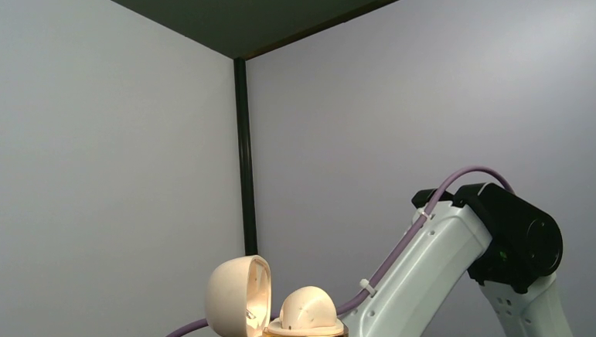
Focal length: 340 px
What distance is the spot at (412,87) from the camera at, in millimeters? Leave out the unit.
824
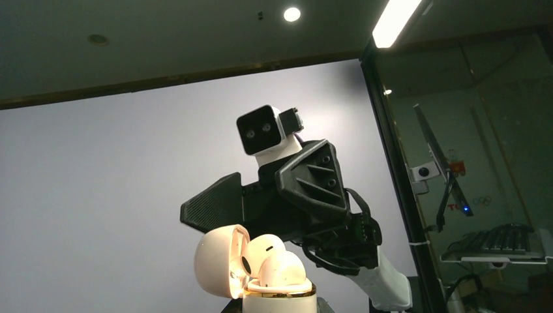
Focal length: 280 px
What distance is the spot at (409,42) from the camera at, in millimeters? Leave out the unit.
2933
